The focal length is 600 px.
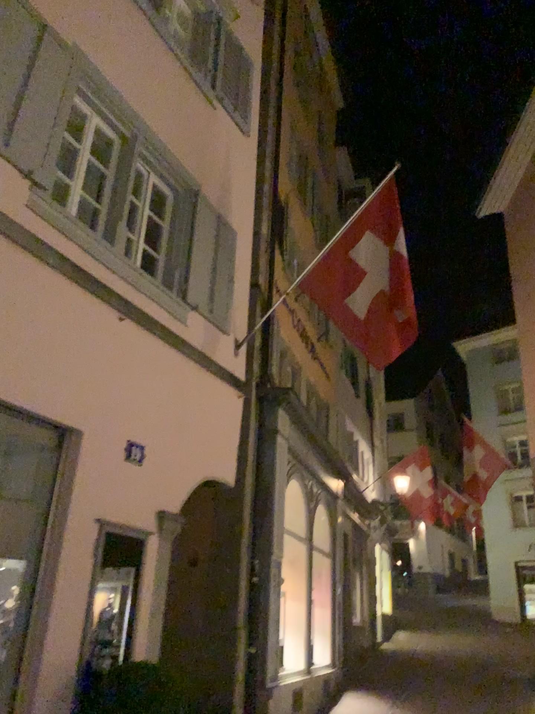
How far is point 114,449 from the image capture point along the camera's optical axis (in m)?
4.31

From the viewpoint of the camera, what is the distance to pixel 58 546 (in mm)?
3758

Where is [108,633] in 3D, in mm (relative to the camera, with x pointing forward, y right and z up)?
(3980, -1052, -1889)

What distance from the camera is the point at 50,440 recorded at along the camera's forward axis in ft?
13.5

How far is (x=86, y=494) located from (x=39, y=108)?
2630mm

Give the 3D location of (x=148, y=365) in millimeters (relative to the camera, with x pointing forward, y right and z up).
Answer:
(4812, -957, -128)

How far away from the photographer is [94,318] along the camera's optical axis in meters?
4.34

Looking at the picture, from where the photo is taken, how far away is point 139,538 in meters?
4.40

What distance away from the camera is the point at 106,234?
4734 millimetres

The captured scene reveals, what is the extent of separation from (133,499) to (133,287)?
1.65 m

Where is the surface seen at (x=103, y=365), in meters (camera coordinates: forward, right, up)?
(4.34, -1.19, -0.12)

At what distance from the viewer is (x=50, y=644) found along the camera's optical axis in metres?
3.55

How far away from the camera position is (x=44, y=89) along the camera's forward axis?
415 cm

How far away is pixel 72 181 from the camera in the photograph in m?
4.34
